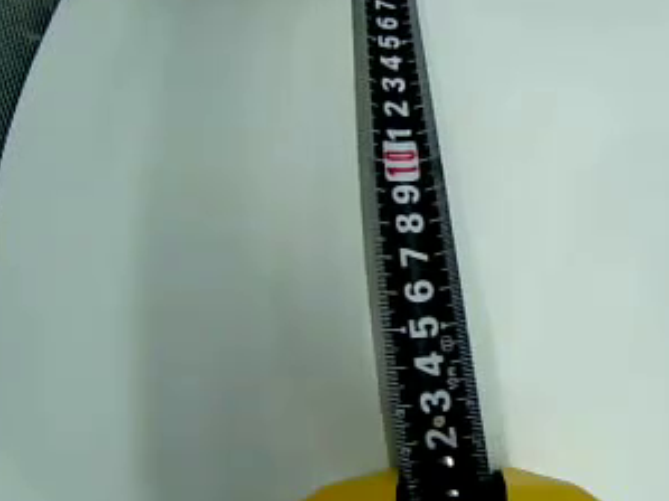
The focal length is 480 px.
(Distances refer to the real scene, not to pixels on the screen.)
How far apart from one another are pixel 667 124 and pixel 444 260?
9.7 centimetres

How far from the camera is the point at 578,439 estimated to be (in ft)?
0.375

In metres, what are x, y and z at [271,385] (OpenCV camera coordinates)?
(-0.021, 0.041, 0.141)

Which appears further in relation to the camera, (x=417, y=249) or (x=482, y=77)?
(x=482, y=77)

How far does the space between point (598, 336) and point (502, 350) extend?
0.029 meters

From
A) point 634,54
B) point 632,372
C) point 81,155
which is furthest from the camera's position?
point 81,155

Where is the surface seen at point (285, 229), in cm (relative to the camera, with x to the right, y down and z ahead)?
(-1.6, -0.7, 15.4)

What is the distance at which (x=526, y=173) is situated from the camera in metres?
0.139

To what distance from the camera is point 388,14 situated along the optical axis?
15.7 centimetres

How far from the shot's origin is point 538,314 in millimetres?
127

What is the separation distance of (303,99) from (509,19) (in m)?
0.084

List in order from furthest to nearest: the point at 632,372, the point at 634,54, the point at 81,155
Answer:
the point at 81,155
the point at 634,54
the point at 632,372

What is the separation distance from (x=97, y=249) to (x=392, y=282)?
0.397 ft

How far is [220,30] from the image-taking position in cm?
19.1

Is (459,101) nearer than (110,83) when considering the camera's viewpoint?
Yes

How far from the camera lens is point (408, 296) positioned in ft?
0.418

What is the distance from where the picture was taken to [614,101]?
138mm

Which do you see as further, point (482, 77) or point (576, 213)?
point (482, 77)

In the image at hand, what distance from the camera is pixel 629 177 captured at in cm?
13.0

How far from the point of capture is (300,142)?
6.39 inches

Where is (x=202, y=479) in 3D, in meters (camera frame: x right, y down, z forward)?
(-0.047, 0.073, 0.139)

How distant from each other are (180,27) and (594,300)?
0.207m

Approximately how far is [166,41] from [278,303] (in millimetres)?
138
